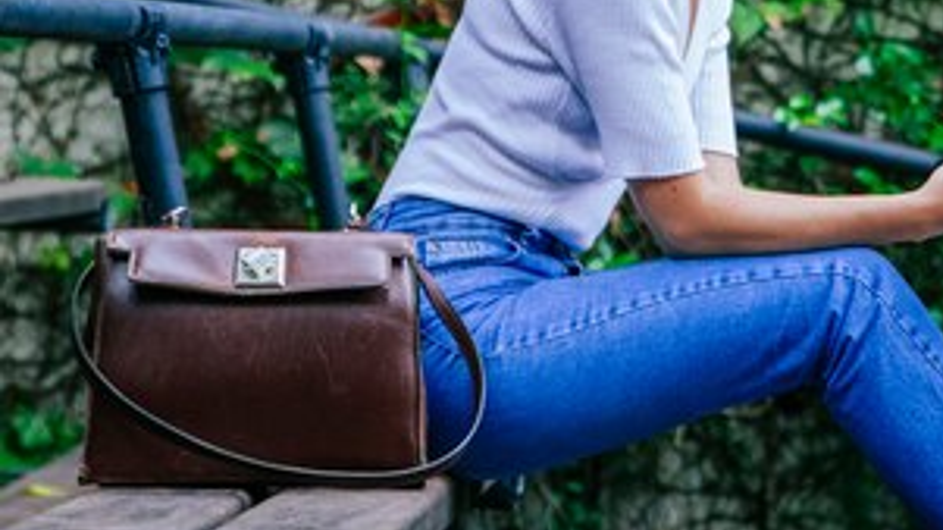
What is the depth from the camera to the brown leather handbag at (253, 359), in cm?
323.8
